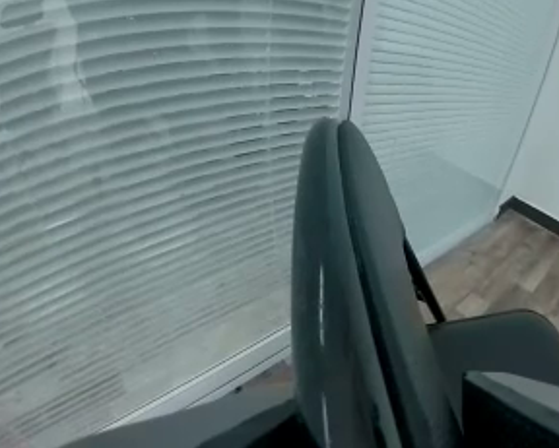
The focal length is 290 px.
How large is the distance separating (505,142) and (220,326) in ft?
4.243

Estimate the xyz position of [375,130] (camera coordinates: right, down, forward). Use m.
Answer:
(0.209, -0.220, 0.640)

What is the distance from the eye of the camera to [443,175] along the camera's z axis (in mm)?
877

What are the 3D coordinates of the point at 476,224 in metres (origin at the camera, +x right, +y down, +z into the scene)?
(0.967, -0.007, 1.236)

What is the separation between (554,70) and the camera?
2.886 feet

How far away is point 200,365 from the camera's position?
72.7cm

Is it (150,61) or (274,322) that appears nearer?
(150,61)

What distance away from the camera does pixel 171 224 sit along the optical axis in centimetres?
53.5

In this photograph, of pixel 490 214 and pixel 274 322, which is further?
pixel 490 214

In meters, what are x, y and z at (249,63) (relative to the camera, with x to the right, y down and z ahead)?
(-0.060, -0.250, 0.456)

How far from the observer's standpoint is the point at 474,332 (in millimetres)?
429

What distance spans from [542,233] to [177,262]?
175.5 cm

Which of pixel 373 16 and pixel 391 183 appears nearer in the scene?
pixel 373 16

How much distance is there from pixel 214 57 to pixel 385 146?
43.8 cm

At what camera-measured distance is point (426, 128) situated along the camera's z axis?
0.714 meters

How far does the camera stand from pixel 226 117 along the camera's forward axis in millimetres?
489

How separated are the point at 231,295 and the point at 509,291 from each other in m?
1.074

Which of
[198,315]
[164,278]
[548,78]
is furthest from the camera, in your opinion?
[548,78]

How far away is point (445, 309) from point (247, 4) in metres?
1.052

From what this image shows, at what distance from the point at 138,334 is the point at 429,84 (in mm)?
866

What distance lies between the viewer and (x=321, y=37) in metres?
0.475

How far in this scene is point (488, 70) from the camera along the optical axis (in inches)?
27.38

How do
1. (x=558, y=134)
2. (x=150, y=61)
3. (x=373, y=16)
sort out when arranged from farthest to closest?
(x=558, y=134) → (x=373, y=16) → (x=150, y=61)
